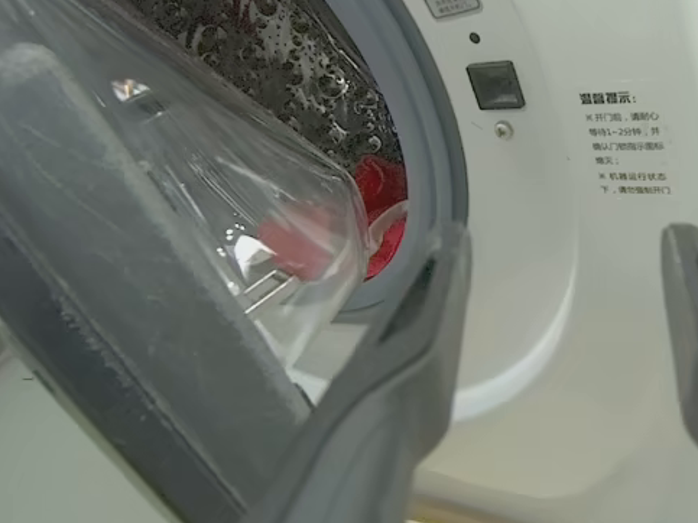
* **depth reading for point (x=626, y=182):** 10.0 inches
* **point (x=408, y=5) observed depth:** 11.4 inches
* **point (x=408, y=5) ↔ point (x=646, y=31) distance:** 4.2 inches
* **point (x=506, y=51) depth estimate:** 10.6 inches
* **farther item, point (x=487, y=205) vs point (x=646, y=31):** point (x=487, y=205)
